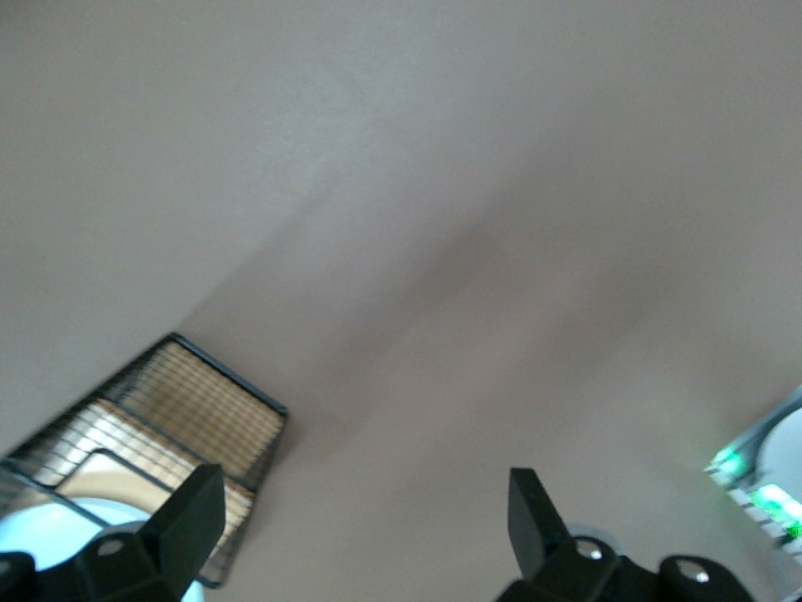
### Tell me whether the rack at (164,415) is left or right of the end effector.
Left

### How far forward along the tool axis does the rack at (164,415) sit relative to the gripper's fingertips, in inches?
10.6 in

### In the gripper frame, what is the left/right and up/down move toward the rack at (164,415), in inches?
8.1 in to the left, then 2.9 in down

